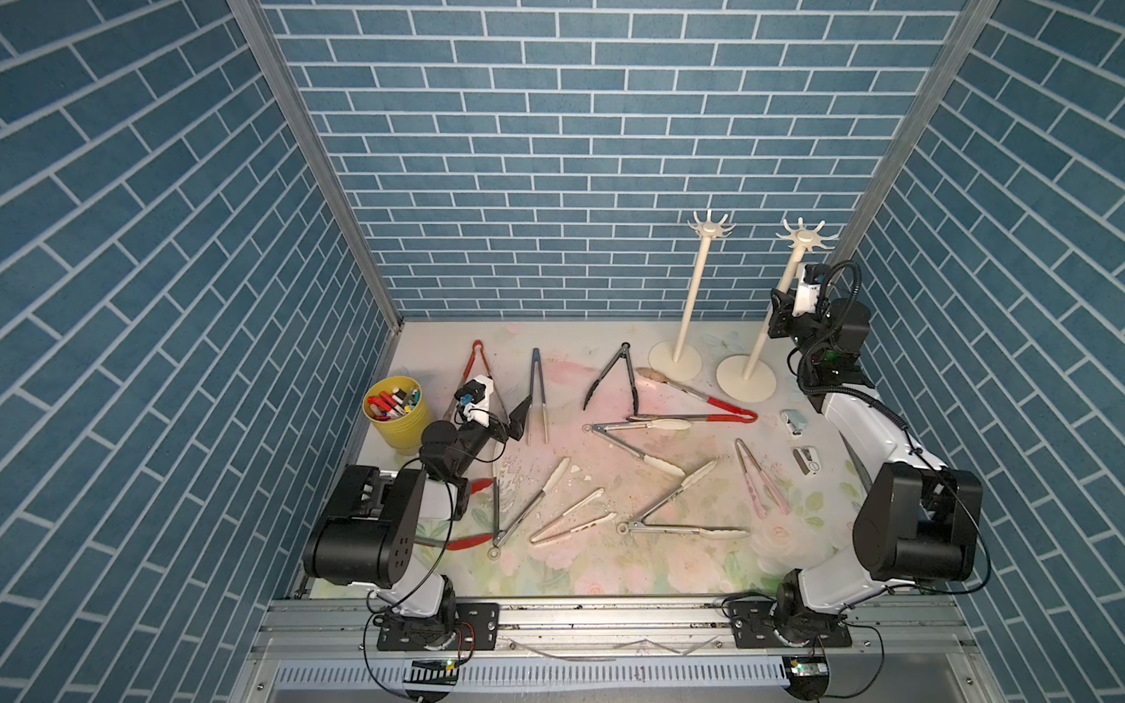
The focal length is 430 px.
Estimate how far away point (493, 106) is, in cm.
83.4
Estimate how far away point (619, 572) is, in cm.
81.3
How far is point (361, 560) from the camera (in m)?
0.448
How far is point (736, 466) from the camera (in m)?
0.948
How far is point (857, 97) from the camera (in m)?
0.831
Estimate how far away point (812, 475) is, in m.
0.932
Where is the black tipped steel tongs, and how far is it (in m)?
(623, 351), 1.155 m
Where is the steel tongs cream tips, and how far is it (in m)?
(661, 465), 0.924 m
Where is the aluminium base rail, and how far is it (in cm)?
(620, 646), 73.6 cm
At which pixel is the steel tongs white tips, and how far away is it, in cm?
(494, 554), 83.0 cm
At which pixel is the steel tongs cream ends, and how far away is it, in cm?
(639, 524), 84.9 cm
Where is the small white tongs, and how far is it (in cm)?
(538, 536), 85.1 cm
